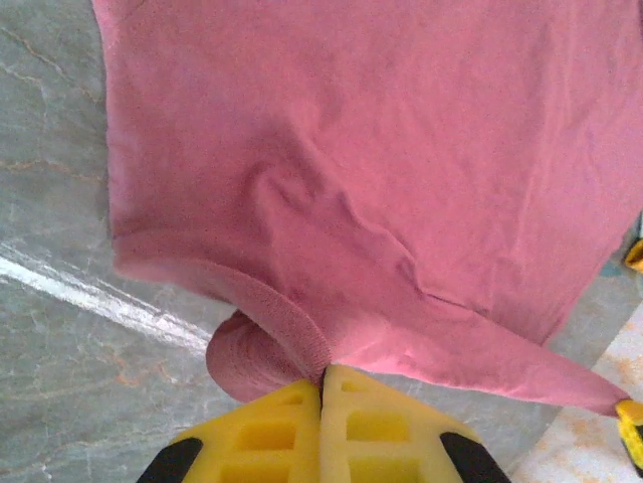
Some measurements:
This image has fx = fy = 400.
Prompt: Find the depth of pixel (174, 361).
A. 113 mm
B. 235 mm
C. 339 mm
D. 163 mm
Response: B

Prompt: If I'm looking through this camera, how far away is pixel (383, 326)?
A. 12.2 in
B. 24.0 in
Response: A

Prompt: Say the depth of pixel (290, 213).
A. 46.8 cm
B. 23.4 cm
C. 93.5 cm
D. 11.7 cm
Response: B

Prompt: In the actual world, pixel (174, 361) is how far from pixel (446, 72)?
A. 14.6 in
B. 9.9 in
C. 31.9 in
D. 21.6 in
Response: B

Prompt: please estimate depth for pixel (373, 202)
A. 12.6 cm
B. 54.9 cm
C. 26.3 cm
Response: C

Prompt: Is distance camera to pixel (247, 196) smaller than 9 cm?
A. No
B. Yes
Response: A

